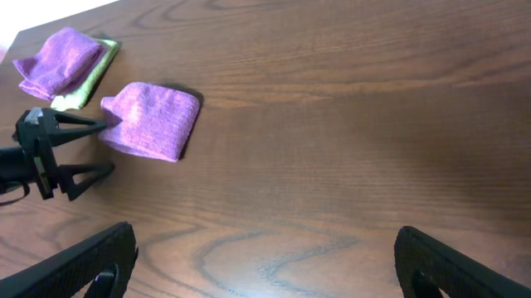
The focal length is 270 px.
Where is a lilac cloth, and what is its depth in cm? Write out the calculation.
Position in the image: (150, 114)
Endpoints: (102, 110), (190, 130)
Apparent span = sqrt((190 - 102)**2 + (130 - 110)**2) = 90 px
True span ~ 14.8 cm
Depth = focal length * true span / apparent span = 270 * 14.8 / 90 = 44.4 cm
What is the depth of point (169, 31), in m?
0.543
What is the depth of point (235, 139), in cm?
39.1
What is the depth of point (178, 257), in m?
0.355
